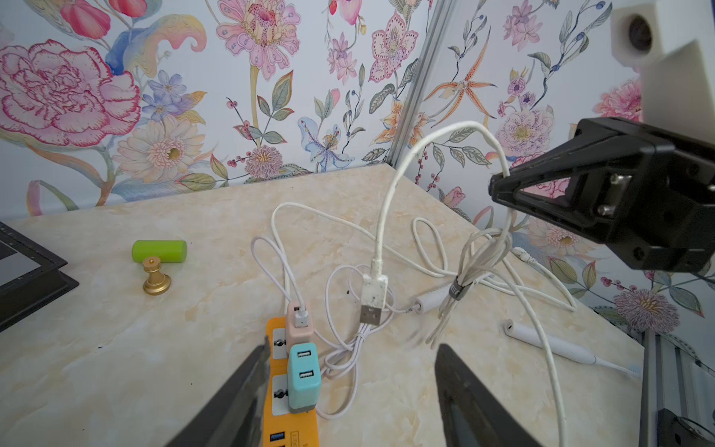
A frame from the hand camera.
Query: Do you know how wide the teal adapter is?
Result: 2.9 cm
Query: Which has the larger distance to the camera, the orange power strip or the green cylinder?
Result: The green cylinder
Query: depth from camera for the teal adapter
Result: 22.6 cm
